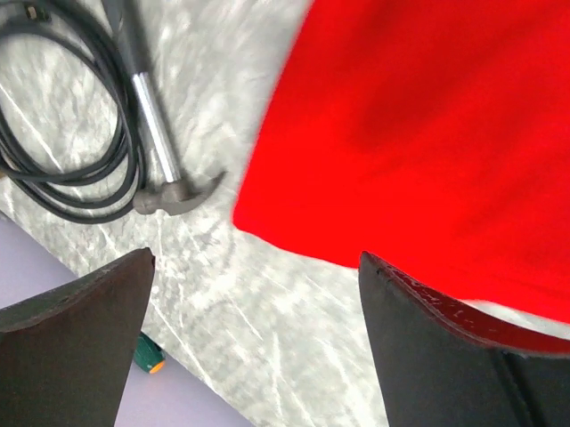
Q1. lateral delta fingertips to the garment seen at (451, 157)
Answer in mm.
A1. right: 94 mm

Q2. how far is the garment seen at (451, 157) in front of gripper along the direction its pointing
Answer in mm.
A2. about 61 mm

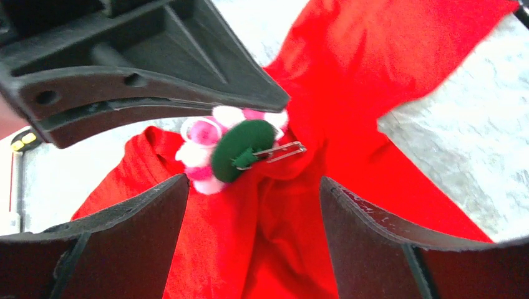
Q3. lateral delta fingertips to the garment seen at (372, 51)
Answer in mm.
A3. right: 98 mm

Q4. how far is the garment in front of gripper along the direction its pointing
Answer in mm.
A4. about 132 mm

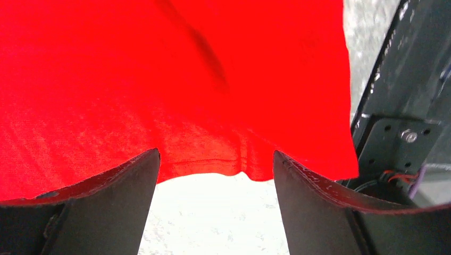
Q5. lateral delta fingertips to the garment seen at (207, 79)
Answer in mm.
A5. left: 11 mm

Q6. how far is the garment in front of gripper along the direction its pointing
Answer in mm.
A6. about 88 mm

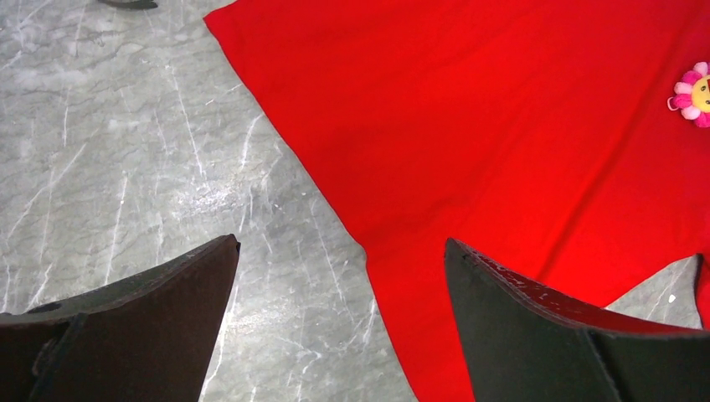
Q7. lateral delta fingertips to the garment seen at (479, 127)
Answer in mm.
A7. right: 127 mm

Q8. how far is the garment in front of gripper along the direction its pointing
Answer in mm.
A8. about 202 mm

